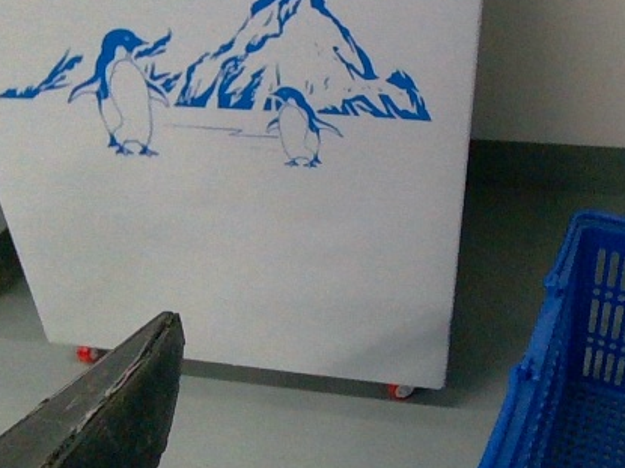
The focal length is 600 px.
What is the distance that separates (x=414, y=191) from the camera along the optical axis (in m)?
0.60

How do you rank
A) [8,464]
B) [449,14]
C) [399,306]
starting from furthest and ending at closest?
[399,306] → [449,14] → [8,464]

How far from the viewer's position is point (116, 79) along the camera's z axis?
0.60 m

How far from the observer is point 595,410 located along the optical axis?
0.70 m

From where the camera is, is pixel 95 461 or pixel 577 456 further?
pixel 577 456

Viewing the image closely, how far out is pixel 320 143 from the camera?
1.935ft

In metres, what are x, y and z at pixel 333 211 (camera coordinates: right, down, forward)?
(0.023, -0.024, 0.629)

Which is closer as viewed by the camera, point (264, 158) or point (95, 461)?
point (95, 461)

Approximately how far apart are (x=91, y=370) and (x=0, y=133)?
66.9 centimetres

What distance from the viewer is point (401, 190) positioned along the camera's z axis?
600mm

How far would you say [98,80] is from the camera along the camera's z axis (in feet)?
1.99

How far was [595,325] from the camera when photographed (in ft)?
2.35

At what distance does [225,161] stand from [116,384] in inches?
21.76

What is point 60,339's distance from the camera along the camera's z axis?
83.3cm

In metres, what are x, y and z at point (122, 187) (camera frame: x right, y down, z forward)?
(-0.203, -0.052, 0.671)

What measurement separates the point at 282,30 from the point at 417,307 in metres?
0.34

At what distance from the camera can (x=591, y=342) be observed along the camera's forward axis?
2.370 feet

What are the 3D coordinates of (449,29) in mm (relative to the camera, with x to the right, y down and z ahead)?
(119, -178, 503)

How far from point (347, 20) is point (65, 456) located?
49.6 cm

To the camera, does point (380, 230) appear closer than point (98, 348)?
Yes

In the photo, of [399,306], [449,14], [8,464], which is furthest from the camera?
[399,306]

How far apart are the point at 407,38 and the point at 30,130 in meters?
0.41

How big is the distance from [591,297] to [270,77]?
1.452 feet
